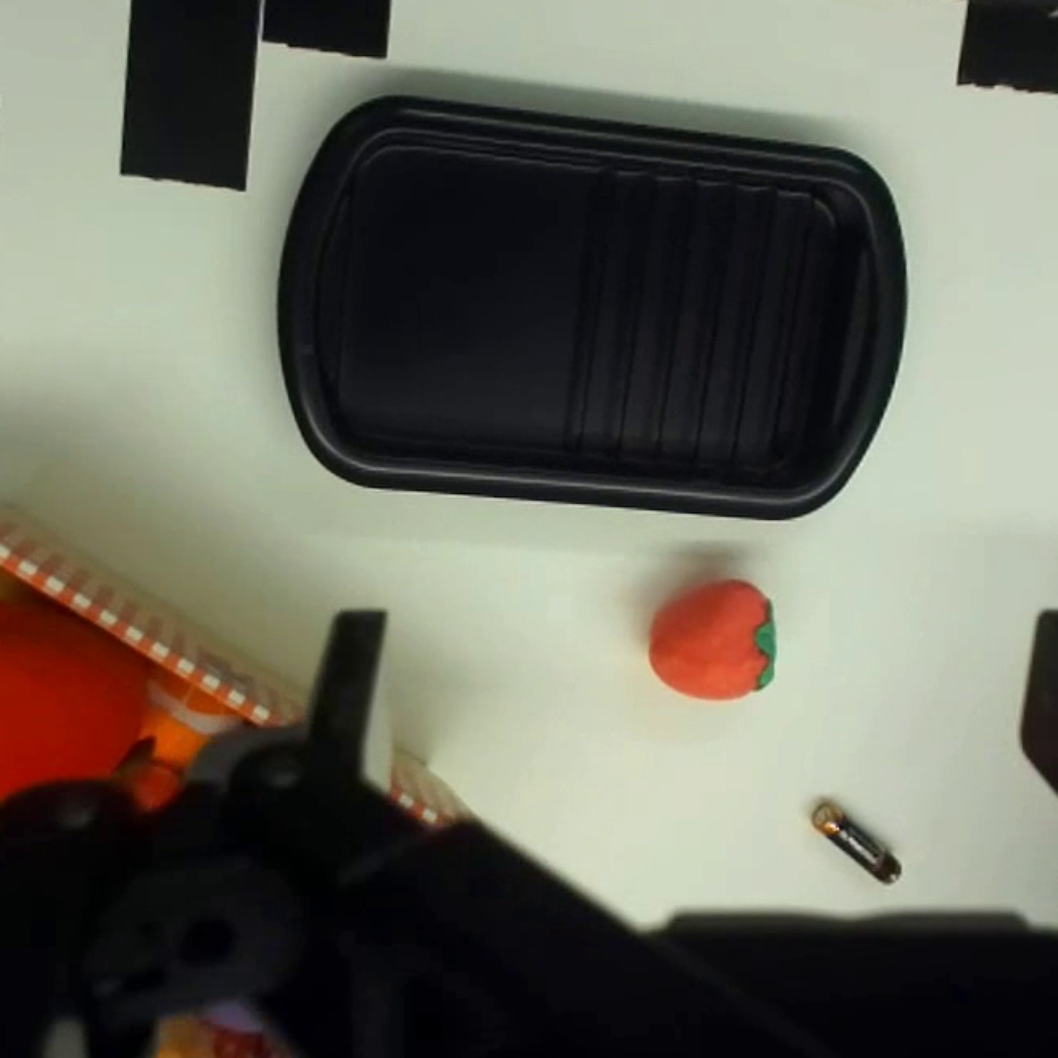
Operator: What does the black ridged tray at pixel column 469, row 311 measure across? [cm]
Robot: 15.3 cm.
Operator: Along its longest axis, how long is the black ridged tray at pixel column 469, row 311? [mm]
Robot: 256 mm.
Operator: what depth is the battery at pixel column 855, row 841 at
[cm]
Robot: 56.8 cm.
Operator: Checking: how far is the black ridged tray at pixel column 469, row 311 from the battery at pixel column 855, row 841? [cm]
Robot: 31.5 cm.
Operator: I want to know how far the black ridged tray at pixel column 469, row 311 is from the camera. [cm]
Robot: 49.0 cm.
